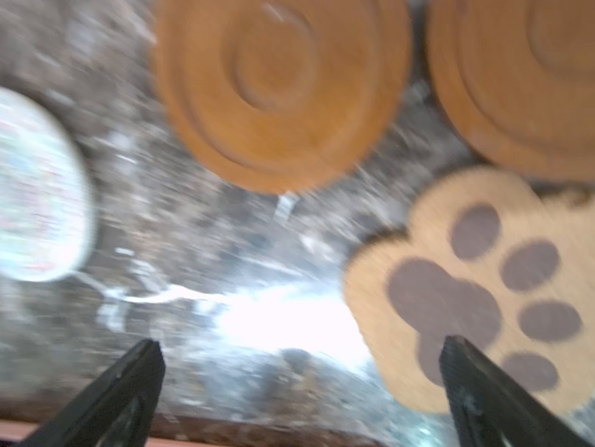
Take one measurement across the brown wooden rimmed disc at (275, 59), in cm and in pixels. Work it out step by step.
Actual span: about 10.8 cm
Opposite edges: (152, 59), (408, 59)
Span in the image = 408 - 152 = 256 px
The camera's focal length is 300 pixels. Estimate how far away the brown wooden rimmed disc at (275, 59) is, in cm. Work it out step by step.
Depth = focal length * actual span / span in the image = 300 * 10.8 / 256 = 12.7 cm
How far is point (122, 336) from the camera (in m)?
0.19
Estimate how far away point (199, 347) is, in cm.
17.7
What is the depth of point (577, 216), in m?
0.12
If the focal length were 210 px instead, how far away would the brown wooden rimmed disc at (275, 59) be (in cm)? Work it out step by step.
Depth = focal length * actual span / span in the image = 210 * 10.8 / 256 = 8.9 cm
